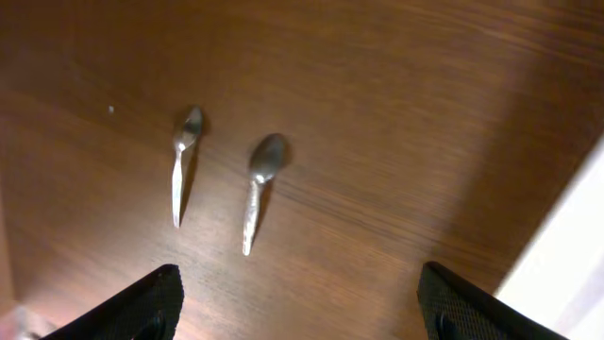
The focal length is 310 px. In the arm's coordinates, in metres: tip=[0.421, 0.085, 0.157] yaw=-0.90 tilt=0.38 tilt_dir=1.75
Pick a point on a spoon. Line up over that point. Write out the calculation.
Spoon: at (267, 157)
Spot straight below the gripper: (370, 159)
Gap right in the picture ≈ -0.085 m
Gap up in the picture ≈ -0.003 m
Picture right, in the arm's axes = (cos(yaw), sin(yaw)) = (cos(-0.90), sin(-0.90)) = (0.622, -0.783)
Picture up, in the arm's axes = (-sin(yaw), cos(yaw)) = (0.783, 0.622)
Move = gap right * picture right + gap up * picture up = -0.085 * (0.622, -0.783) + (-0.003) * (0.783, 0.622) = (-0.055, 0.065) m
Goal = tip + move = (0.421, 0.085) + (-0.055, 0.065) = (0.366, 0.150) m
Length of the move = sqrt((-0.055)^2 + 0.065^2) = 0.085 m
Lined up to begin with (within 0.02 m)? 0.085 >= 0.02, so no
